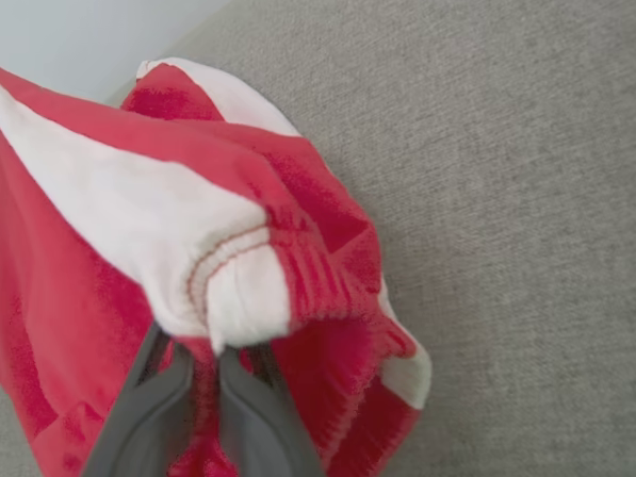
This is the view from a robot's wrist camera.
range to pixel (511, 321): 14 cm
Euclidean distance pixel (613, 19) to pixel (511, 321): 9 cm
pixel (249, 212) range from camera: 10 cm
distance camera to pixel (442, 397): 14 cm
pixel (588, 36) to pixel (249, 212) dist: 12 cm
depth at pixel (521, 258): 15 cm
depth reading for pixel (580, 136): 15 cm
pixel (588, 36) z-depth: 16 cm
